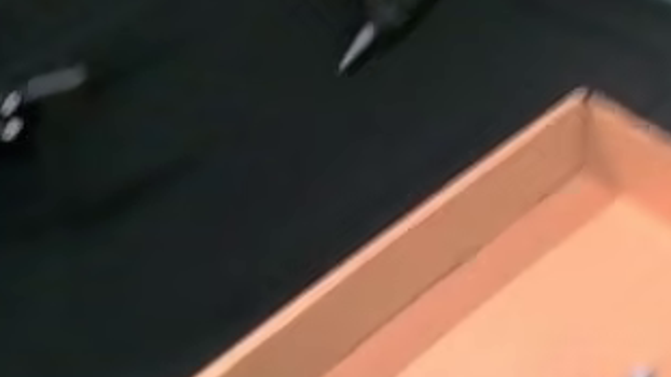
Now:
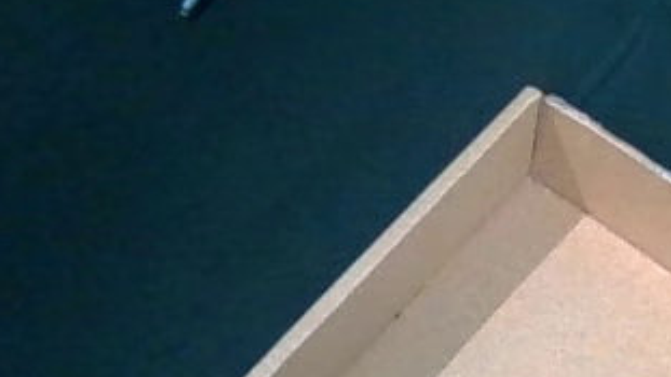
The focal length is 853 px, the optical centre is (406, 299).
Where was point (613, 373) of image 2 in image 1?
[634, 295]
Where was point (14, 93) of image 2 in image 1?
[221, 117]
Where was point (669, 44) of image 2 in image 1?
out of view
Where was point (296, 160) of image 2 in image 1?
[411, 159]
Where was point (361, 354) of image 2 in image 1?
[445, 275]
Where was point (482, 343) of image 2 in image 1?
[535, 272]
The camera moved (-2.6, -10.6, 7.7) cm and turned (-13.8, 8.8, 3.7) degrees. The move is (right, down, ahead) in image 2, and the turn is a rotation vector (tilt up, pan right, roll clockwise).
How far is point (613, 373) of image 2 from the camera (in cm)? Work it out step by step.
In image 1: (634, 295)
Lens distortion: small
Corrected for the turn = (634, 295) rotated by (13.8, -8.8, -3.7) degrees = (495, 77)
Parallax in y = 77 - 373 = -296 px
Pixels from centre = 77 - 299 = -222 px
Depth = (focal length · move down - pixels from centre · move ahead) / parallax = (853 · (-10.6) - (-222) · 7.7) / (-296) = (-9041.8 - (-1709.4)) / (-296) = -7332.4 / (-296) = 24.8 cm
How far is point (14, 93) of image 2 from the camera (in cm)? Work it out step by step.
In image 1: (221, 117)
Lens distortion: small
Corrected for the turn = (221, 117) rotated by (13.8, -8.8, -3.7) degrees = (34, -111)
Parallax in y = -111 - 93 = -204 px
Pixels from centre = -111 - 299 = -410 px
Depth = (focal length · move down - pixels from centre · move ahead) / parallax = (853 · (-10.6) - (-410) · 7.7) / (-204) = (-9041.8 - (-3157)) / (-204) = -5884.8 / (-204) = 28.8 cm
